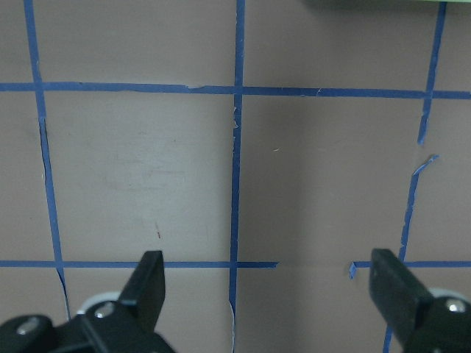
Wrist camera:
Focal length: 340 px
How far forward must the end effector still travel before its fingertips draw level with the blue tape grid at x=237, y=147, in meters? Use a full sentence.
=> Only counting the approach direction, the blue tape grid at x=237, y=147 is forward of the fingertip plane by 0.287 meters.
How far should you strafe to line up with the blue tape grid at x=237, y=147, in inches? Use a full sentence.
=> The lateral offset of the blue tape grid at x=237, y=147 from the gripper fingertips is 0.9 inches left.
